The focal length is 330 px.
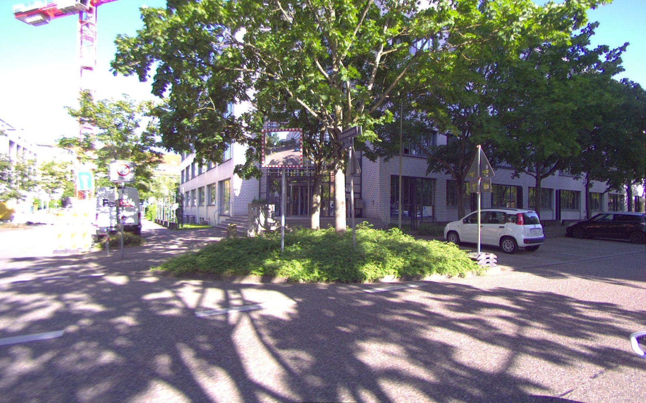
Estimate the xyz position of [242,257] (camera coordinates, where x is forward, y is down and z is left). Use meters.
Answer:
(7.67, 1.19, 1.92)

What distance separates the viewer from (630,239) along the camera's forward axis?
629 inches

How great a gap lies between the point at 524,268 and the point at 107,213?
18016mm

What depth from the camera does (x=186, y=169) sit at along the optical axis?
49.4 metres

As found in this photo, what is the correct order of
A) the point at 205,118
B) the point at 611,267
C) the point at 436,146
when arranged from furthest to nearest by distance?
1. the point at 436,146
2. the point at 205,118
3. the point at 611,267

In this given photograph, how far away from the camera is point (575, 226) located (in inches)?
716

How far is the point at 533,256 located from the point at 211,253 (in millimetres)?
9411

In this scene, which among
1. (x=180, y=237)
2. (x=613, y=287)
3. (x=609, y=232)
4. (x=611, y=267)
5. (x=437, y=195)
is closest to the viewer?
(x=613, y=287)

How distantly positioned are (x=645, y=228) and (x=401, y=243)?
15696 mm

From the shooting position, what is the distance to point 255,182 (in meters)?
26.1

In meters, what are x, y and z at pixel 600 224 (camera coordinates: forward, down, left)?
(17.21, 1.01, -14.27)

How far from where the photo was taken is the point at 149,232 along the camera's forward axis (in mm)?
18473

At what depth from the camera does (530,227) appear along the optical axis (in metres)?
11.6

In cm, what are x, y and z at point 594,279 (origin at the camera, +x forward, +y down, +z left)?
(700, 154, -569)

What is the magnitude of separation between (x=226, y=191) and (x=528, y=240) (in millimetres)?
22601

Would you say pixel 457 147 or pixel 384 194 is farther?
pixel 384 194

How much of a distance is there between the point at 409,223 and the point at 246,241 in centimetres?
1375

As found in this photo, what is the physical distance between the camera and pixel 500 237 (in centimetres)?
1183

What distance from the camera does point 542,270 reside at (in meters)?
7.93

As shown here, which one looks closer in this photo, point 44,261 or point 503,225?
point 44,261

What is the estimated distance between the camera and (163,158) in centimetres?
1624

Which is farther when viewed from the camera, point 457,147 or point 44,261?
point 457,147

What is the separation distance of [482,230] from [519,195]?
22.2 meters
